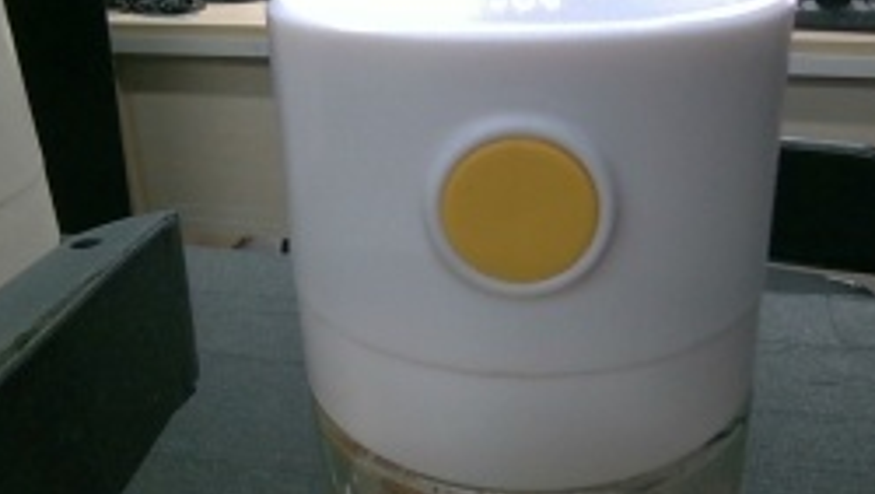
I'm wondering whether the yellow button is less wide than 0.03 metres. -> Yes
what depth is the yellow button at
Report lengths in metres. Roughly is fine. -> 0.07
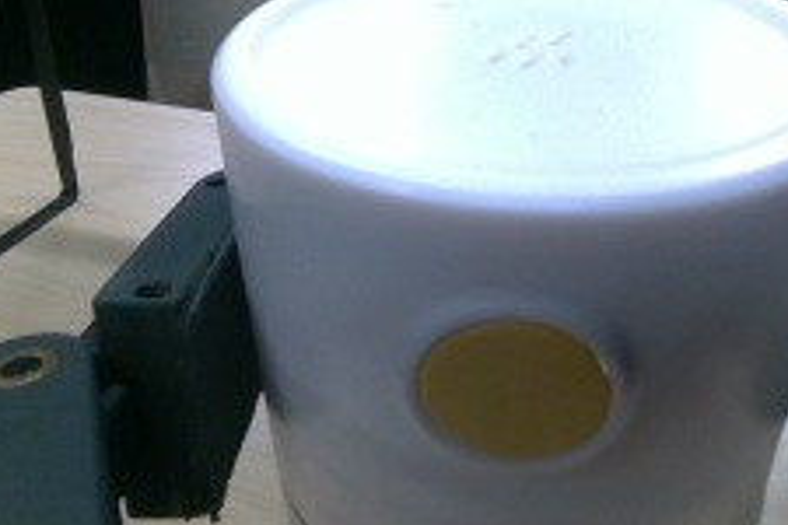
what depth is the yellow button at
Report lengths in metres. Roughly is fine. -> 0.06
